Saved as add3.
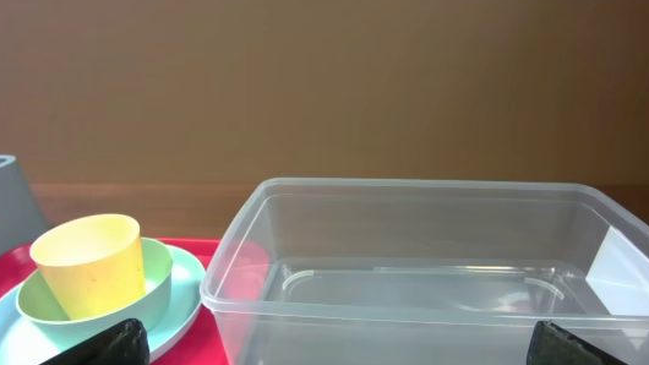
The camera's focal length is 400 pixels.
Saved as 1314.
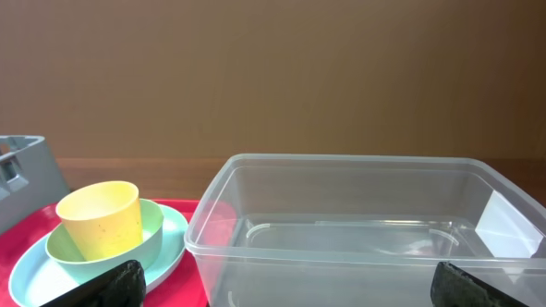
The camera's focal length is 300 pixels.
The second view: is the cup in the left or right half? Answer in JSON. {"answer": "left"}
